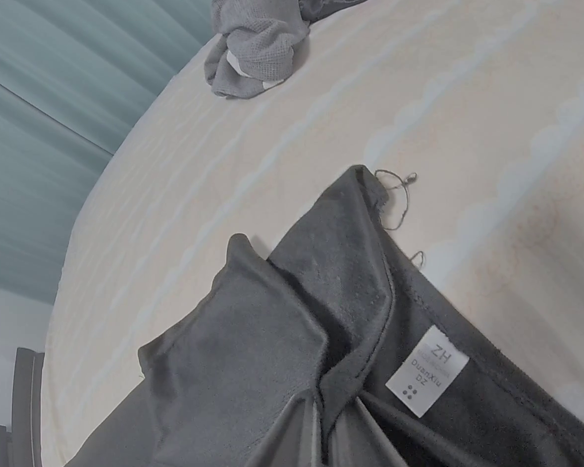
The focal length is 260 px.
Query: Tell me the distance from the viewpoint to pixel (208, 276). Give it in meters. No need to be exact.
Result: 0.19 meters.
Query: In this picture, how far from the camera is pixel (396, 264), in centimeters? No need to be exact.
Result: 11 centimeters.
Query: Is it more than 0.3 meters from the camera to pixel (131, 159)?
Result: Yes.
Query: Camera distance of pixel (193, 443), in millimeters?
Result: 116 millimeters.
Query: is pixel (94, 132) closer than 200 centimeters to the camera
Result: Yes.
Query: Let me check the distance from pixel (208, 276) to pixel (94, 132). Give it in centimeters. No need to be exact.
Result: 155 centimeters.
